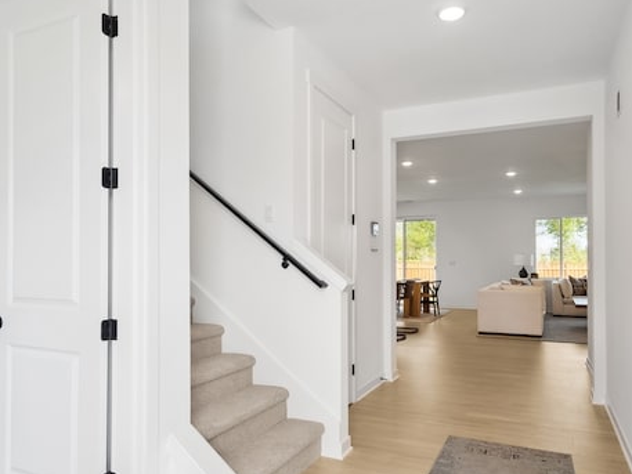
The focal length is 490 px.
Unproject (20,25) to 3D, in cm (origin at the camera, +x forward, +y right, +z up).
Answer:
(224, -131, 94)

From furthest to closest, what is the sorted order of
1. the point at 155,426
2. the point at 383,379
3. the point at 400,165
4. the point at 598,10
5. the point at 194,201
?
the point at 400,165 > the point at 383,379 > the point at 194,201 > the point at 598,10 > the point at 155,426

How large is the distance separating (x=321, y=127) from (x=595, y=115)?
7.65 ft

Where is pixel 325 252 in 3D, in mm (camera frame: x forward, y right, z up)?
(3603, 75, -116)

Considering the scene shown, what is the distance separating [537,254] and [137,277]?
11.6 meters

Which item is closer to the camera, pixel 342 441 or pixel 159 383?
pixel 159 383

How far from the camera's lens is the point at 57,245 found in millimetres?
2081

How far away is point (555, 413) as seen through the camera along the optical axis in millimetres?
3645

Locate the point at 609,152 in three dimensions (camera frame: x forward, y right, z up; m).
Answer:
(3.58, 2.19, 0.63)

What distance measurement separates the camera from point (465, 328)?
27.4ft

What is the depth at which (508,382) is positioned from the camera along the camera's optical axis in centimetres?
462

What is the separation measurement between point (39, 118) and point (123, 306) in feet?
3.03

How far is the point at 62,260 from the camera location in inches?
81.1

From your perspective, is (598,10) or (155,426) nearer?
(155,426)

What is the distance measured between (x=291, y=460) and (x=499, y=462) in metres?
1.24

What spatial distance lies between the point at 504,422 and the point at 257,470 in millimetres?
2034

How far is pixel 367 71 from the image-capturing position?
394 centimetres

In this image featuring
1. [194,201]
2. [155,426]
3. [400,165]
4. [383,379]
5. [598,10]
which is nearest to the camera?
[155,426]

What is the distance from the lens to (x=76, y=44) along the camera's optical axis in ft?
6.78

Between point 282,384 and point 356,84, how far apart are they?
8.44ft

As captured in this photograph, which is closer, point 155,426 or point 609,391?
point 155,426

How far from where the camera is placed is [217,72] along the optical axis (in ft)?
11.6

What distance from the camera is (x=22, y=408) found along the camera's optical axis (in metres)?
2.14
